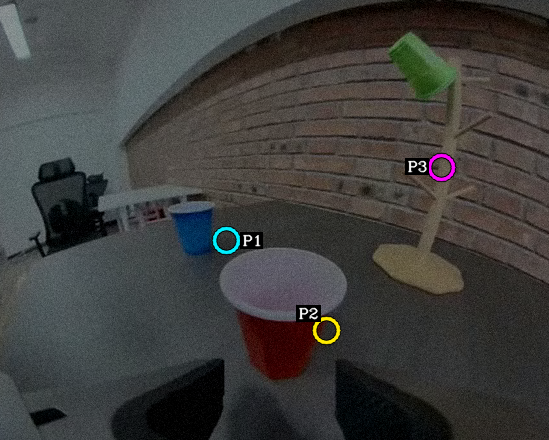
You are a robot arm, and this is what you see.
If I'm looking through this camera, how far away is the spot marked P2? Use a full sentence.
The spot marked P2 lies at roughly 6.3 inches from the camera.

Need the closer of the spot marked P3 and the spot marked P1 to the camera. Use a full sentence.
Of the spot marked P3 and the spot marked P1, the shallower in depth is the spot marked P3.

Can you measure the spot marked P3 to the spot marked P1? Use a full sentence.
Measured in 3D, the distance from the spot marked P3 to the spot marked P1 is 15.3 inches.

